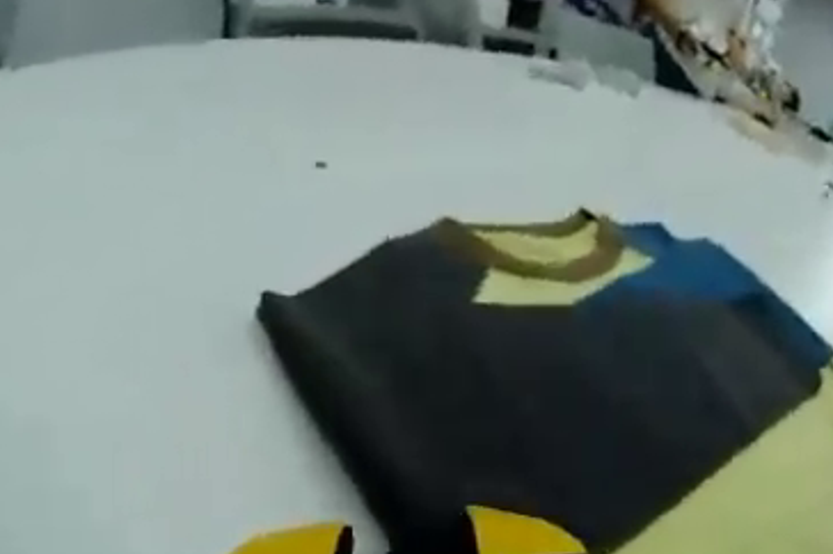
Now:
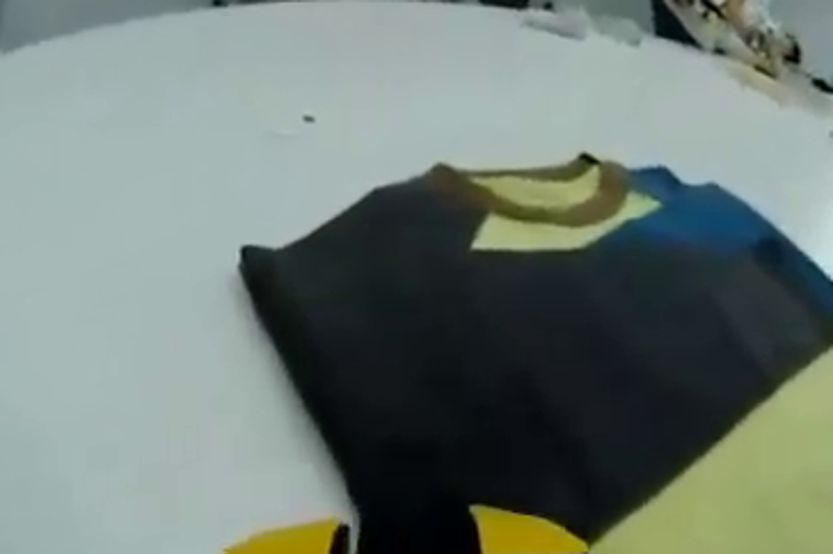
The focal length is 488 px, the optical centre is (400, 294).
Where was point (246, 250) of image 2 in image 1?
[265, 296]
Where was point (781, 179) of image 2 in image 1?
[773, 232]
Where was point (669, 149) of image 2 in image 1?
[665, 201]
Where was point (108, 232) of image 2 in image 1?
[127, 264]
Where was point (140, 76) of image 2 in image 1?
[155, 106]
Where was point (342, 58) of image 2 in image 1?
[352, 102]
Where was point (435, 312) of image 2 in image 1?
[440, 361]
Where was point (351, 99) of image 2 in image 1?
[361, 146]
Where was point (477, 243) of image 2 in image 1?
[478, 297]
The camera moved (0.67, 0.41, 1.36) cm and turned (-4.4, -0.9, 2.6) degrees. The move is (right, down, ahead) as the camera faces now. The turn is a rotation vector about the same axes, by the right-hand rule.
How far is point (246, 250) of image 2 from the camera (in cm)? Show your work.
Same point in image 1: (265, 296)
Lens distortion: small
Corrected for the turn = (265, 296) rotated by (4.4, 0.9, -2.6) degrees = (272, 264)
Disparity in x = 272 - 246 = 26 px
Pixels from centre = 272 - 400 = -128 px
Depth = (focal length * move right - pixels from centre * move ahead) / disparity = (488 * 0.67 - (-128) * 1.36) / 26 = (326.96 - (-174.08)) / 26 = 501.04 / 26 = 19.3 cm
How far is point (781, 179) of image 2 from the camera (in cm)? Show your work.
Same point in image 1: (773, 232)
Lens distortion: too large to triangulate
Estimated depth ~ 39.6 cm
